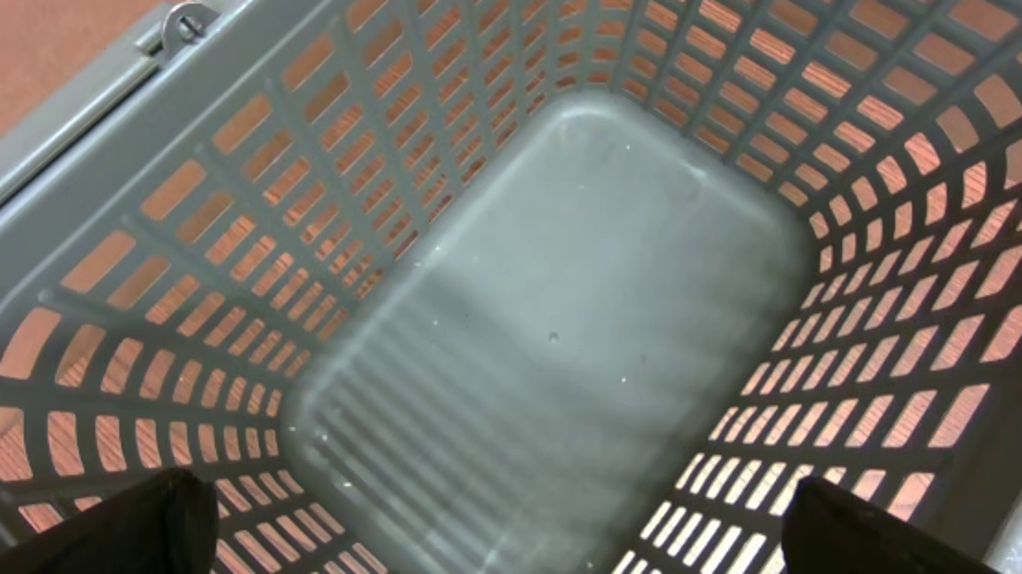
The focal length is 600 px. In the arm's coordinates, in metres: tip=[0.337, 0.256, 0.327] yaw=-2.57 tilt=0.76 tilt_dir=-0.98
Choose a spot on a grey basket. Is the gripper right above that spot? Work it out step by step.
Grey basket: at (542, 345)
Where the gripper would land: (492, 487)
Offset right in the image ~ 0.033 m
Offset up in the image ~ 0.094 m
Image right, in the arm's axes = (cos(yaw), sin(yaw)) = (cos(-2.57), sin(-2.57)) = (-0.841, -0.541)
Image up, in the arm's axes = (-sin(yaw), cos(yaw)) = (0.541, -0.841)
Move = offset right * image right + offset up * image up = 0.033 * (-0.841, -0.541) + 0.094 * (0.541, -0.841) = (0.023, -0.097) m
Target = tip + move = (0.337, 0.256) + (0.023, -0.097) = (0.360, 0.159) m
Length of the move = sqrt(0.023**2 + (-0.097)**2) = 0.100 m
Lined up (within 0.02 m)? 0.100 >= 0.02, so no
